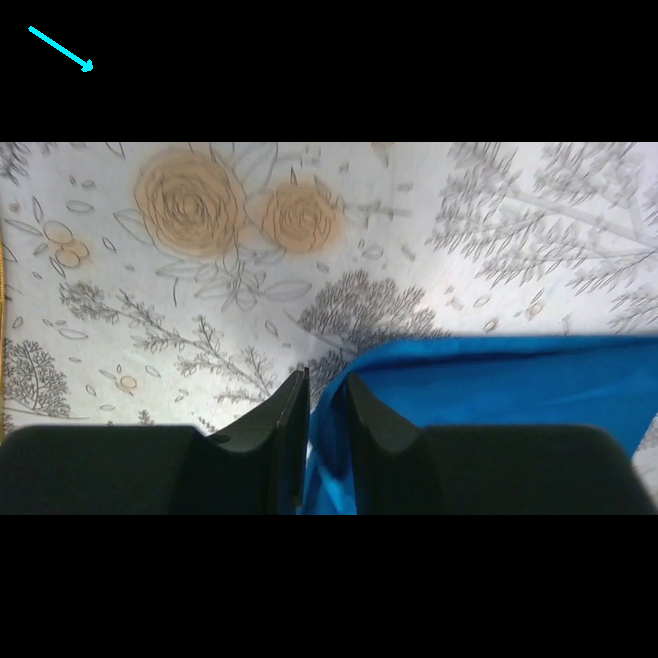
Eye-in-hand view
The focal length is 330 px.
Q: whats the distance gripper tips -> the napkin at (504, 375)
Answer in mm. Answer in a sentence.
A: The napkin at (504, 375) lies roughly 95 millimeters from the fingertips.
